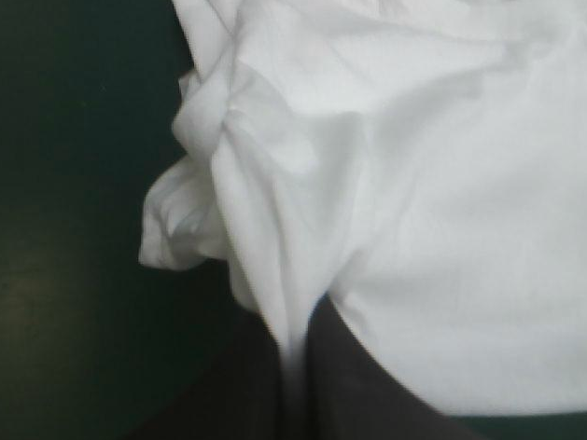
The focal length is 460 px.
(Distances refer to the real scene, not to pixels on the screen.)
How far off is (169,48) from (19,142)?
0.090 m

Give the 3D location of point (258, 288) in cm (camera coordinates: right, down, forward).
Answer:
(-0.8, 1.6, 11.0)

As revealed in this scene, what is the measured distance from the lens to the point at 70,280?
239mm

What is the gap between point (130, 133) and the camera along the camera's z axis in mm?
240

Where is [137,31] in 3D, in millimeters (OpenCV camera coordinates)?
(-83, -100, 241)

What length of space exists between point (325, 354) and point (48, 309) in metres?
0.196

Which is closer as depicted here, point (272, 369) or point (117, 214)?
point (272, 369)

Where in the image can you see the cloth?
(396,183)

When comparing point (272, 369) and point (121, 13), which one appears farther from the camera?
point (121, 13)

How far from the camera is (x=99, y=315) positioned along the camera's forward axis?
0.235 m

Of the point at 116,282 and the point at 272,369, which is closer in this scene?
the point at 272,369

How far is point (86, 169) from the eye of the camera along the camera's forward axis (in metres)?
0.239

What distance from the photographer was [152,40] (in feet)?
0.792

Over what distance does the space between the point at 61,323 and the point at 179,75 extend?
0.140 metres

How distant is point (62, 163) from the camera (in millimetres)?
238

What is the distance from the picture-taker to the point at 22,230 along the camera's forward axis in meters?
0.235

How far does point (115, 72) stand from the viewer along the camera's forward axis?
0.241m

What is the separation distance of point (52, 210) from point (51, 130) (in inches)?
1.61
